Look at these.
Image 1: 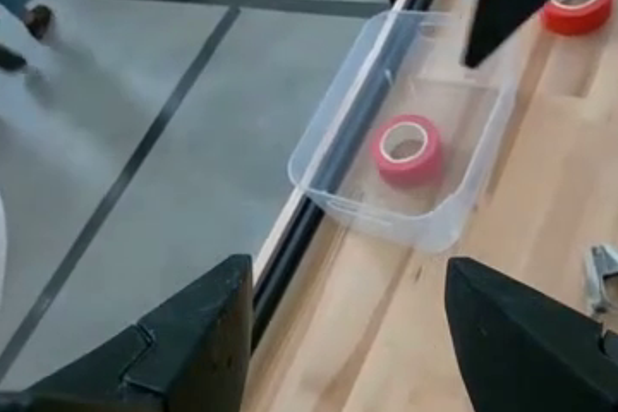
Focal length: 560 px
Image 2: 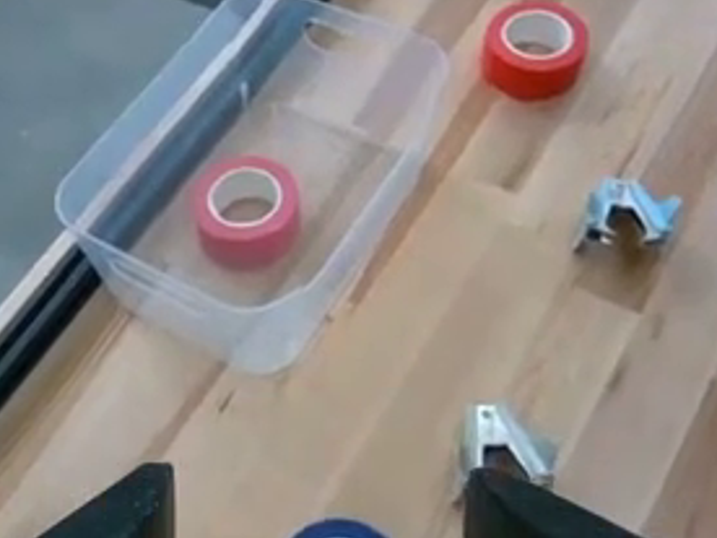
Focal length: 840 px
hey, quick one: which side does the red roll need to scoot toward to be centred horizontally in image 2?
Left.

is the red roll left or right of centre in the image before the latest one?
Right.

